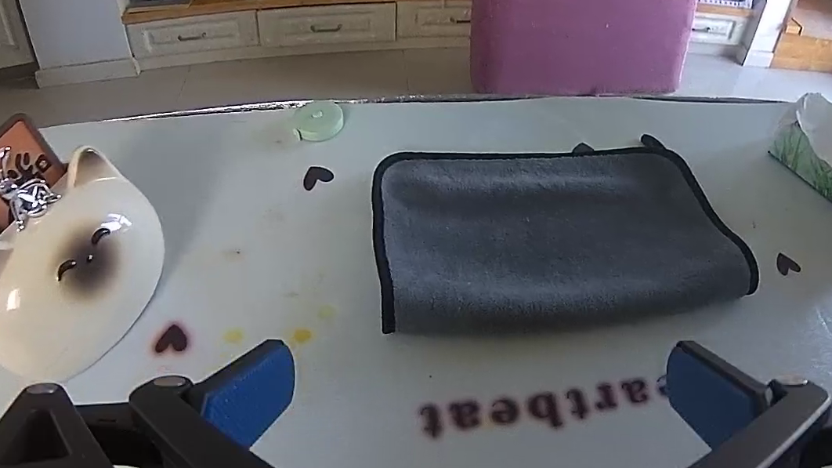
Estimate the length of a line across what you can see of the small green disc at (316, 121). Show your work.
Real size: about 5.4 cm
Opposite edges: (291, 121), (345, 121)
Apparent size = 345 - 291 = 54 px
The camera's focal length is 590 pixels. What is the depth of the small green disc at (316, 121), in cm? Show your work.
Depth = focal length * real size / apparent size = 590 * 5.4 / 54 = 59.0 cm
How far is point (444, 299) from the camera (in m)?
0.40
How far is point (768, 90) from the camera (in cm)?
218.5
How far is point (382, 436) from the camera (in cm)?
35.5
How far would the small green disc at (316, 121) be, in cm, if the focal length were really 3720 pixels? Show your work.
Depth = focal length * real size / apparent size = 3720 * 5.4 / 54 = 372.0 cm
